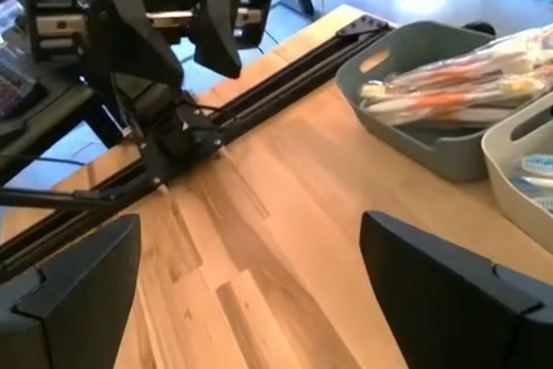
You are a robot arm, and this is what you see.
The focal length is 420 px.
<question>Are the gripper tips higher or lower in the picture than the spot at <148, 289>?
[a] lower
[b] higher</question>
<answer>[b]</answer>
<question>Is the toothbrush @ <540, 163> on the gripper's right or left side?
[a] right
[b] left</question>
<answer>[a]</answer>
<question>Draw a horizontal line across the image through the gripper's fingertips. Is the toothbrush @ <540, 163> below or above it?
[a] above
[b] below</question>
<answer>[a]</answer>
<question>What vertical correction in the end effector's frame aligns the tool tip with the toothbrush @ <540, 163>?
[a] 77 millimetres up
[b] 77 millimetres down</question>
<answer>[b]</answer>
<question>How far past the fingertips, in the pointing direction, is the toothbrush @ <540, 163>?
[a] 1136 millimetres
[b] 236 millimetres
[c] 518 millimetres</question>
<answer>[b]</answer>
